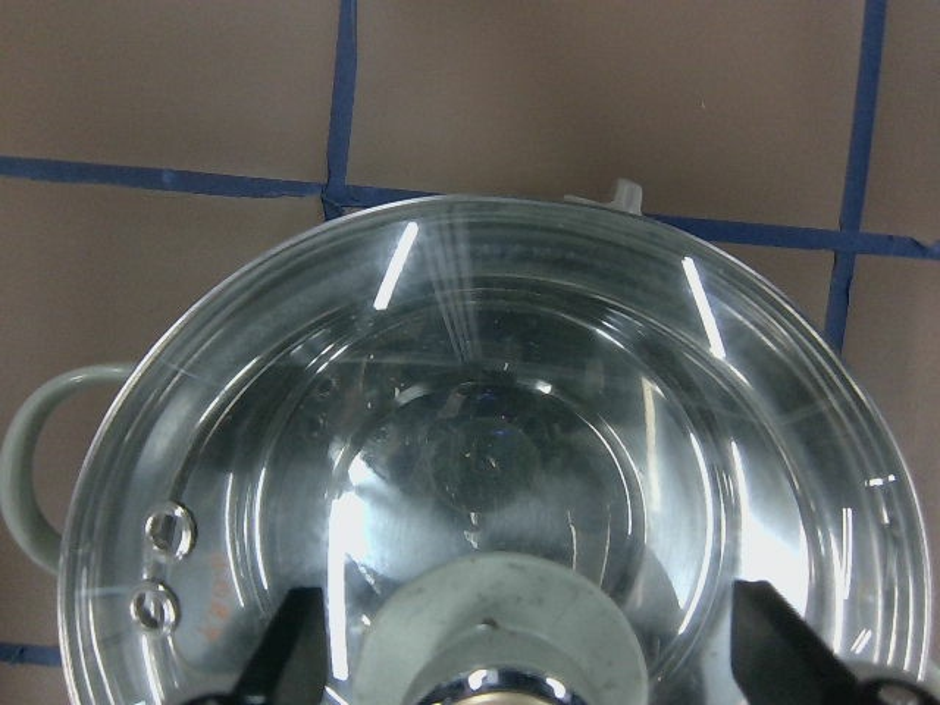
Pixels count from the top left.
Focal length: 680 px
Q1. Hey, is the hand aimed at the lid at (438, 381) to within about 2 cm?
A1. No

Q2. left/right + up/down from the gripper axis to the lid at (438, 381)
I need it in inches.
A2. Aligning the claw with the lid at (438, 381) in the gripper's own frame takes 1.0 in to the left and 1.6 in up.

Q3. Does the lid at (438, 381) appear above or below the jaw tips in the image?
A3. The lid at (438, 381) appears above the jaw tips in the image.

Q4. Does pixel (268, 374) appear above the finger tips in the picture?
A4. Yes.

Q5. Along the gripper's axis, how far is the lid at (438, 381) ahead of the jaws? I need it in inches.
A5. In the gripper's forward direction, the gap from the tips to the lid at (438, 381) measures 3.3 in.

